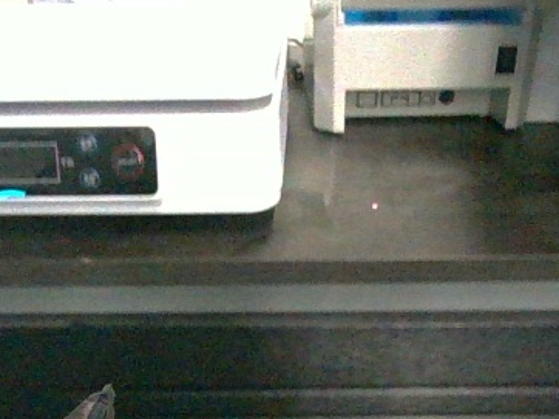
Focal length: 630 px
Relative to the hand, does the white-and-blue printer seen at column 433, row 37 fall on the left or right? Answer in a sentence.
Compared with the jaws, the white-and-blue printer seen at column 433, row 37 is off to the right.
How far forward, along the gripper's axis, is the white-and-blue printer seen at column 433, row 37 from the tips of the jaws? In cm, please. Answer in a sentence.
Along the tool axis, the white-and-blue printer seen at column 433, row 37 sits beyond the tool tip by 41.6 cm.
